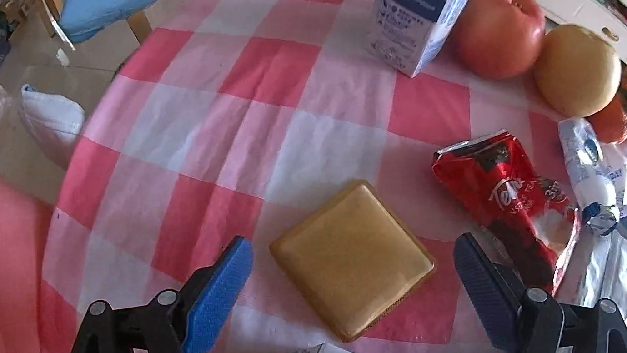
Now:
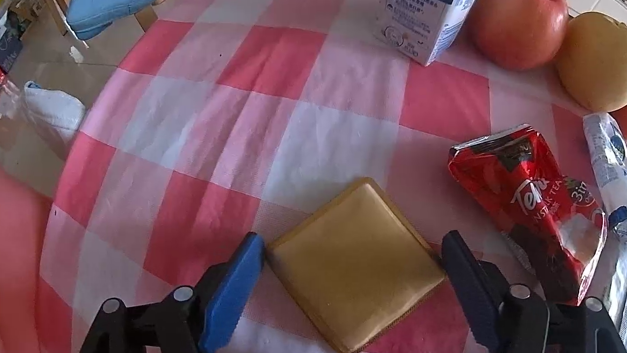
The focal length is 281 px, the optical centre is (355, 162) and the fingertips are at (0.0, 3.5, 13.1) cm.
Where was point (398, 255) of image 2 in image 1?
[392, 248]
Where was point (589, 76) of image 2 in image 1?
[565, 84]
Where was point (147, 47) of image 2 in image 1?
[148, 54]
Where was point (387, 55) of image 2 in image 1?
[376, 68]
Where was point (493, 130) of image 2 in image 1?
[473, 135]
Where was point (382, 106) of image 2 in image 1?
[373, 115]
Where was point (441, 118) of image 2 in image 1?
[425, 125]
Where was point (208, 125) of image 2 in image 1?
[212, 131]
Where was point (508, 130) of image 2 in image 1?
[486, 135]
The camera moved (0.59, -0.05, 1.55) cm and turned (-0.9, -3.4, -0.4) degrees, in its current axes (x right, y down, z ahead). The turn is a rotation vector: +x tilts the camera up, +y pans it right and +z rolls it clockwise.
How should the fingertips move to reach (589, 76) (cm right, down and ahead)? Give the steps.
Same point in image 1: (565, 84)
Lens distortion: too large to triangulate
Depth by eye ≈ 13.7 cm
Right of the camera ≈ 16.3 cm
Down from the camera ≈ -6.0 cm
Offset = (right, down, depth) − fingertips = (16.3, -6.0, 13.7) − (0.0, 3.5, 13.1) = (16.3, -9.5, 0.6) cm
If I closed now, would that point be between the fingertips? no
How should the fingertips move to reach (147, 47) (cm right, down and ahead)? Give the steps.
Same point in image 1: (148, 54)
Lens distortion: too large to triangulate
Depth by eye ≈ 16.0 cm
Right of the camera ≈ -16.2 cm
Down from the camera ≈ -9.0 cm
Offset = (right, down, depth) − fingertips = (-16.2, -9.0, 16.0) − (0.0, 3.5, 13.1) = (-16.2, -12.5, 2.9) cm
If I closed now, would that point be between the fingertips? no
